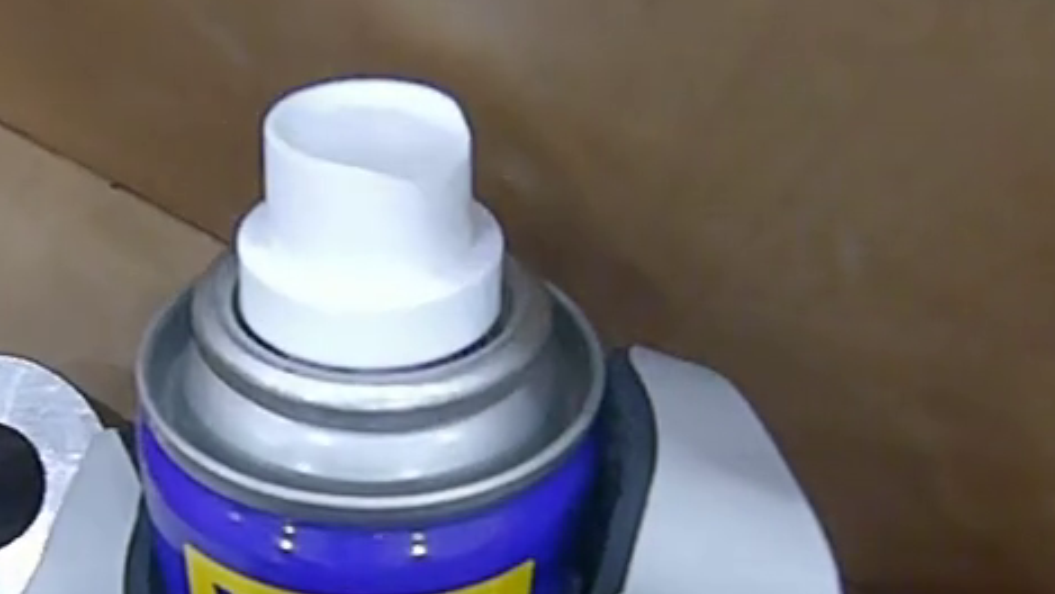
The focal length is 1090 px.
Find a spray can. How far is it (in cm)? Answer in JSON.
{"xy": [370, 412], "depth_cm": 8.4}
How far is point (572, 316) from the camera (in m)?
0.099
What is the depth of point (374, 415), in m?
0.084
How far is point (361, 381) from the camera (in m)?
0.085
